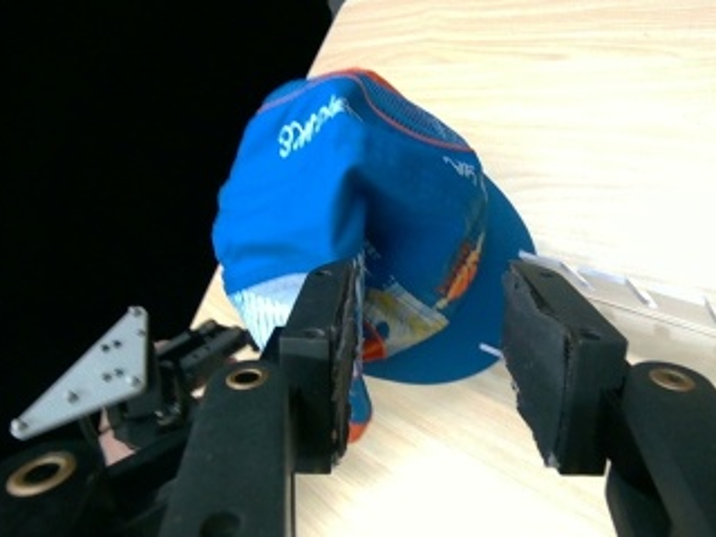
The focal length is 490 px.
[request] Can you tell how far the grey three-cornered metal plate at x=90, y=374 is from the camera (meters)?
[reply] I'd say 0.296 meters.
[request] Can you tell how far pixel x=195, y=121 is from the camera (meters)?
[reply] I'd say 1.223 meters.
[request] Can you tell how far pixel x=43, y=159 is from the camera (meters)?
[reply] I'd say 1.033 meters.
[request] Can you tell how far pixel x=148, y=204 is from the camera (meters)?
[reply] I'd say 1.208 meters.
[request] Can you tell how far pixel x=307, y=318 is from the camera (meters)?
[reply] I'd say 0.080 meters.
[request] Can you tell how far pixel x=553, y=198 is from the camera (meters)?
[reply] I'd say 0.374 meters.
